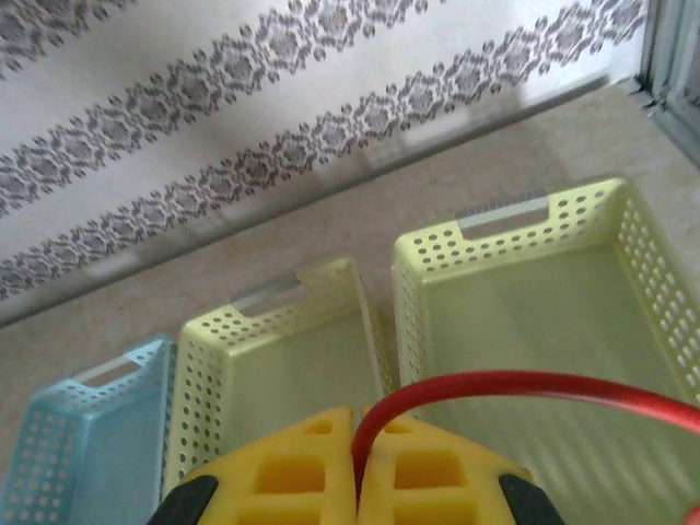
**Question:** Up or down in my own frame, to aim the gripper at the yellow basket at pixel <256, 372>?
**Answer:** down

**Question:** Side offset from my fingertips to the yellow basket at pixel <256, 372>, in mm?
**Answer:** 107 mm to the left

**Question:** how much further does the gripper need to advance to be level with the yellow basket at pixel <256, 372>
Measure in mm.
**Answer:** 324 mm

